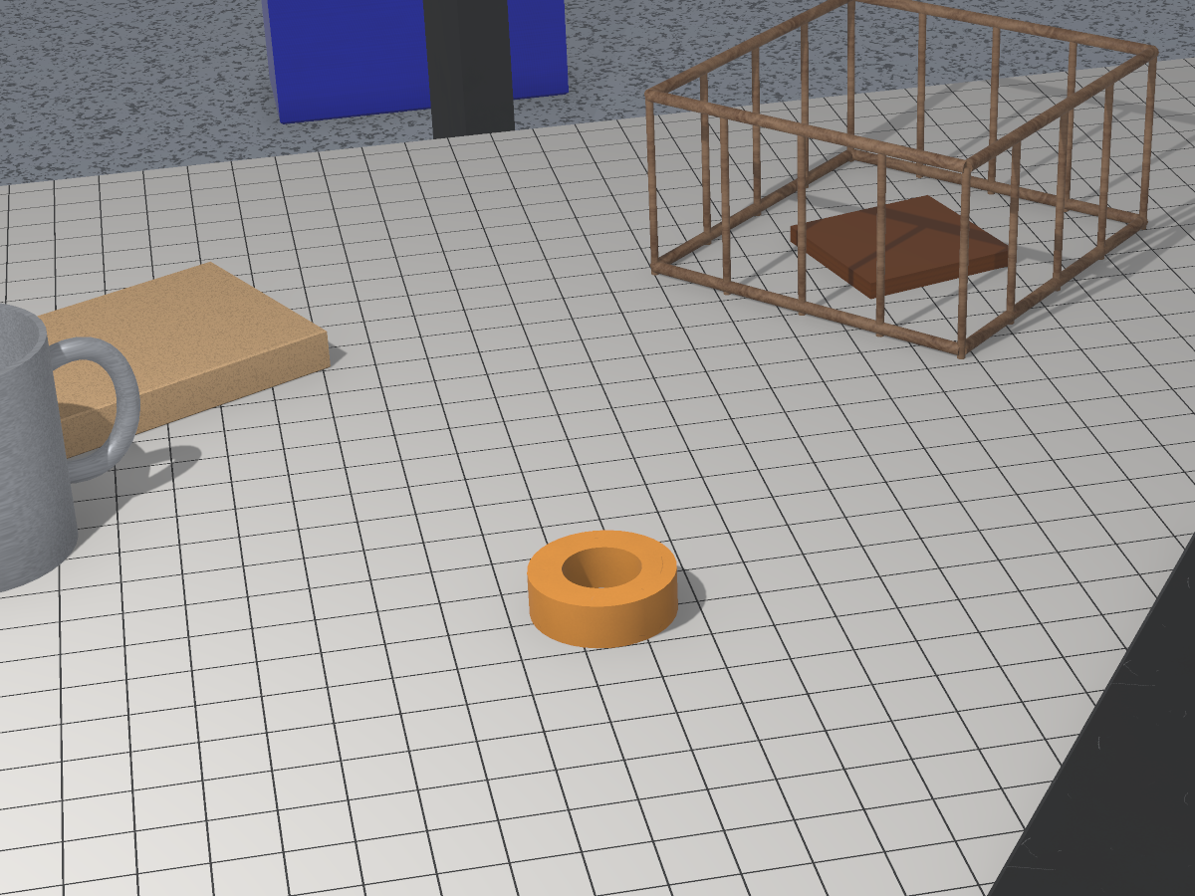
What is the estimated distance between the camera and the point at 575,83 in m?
3.39

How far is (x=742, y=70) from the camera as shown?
3.41m

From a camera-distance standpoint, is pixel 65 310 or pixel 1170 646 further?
pixel 65 310

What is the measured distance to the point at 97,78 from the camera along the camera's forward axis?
348.6 centimetres

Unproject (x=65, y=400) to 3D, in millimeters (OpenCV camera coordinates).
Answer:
(-242, -22, 1167)

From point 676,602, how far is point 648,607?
0.02 meters

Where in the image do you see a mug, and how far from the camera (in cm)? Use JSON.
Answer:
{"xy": [40, 445], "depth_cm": 104.9}

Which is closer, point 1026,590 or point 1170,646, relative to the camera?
point 1170,646

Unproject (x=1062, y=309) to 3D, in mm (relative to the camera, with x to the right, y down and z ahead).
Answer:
(228, -68, 1256)

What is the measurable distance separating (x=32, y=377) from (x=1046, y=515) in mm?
423

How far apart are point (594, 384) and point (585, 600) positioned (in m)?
0.23

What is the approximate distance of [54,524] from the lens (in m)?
1.07

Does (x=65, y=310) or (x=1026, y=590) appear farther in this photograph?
(x=65, y=310)

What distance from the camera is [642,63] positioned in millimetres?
3448

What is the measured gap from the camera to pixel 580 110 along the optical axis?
3.30 meters

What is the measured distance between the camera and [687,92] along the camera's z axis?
3.34 m

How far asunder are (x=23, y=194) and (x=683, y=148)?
0.38 metres

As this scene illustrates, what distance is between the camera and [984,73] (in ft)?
11.02
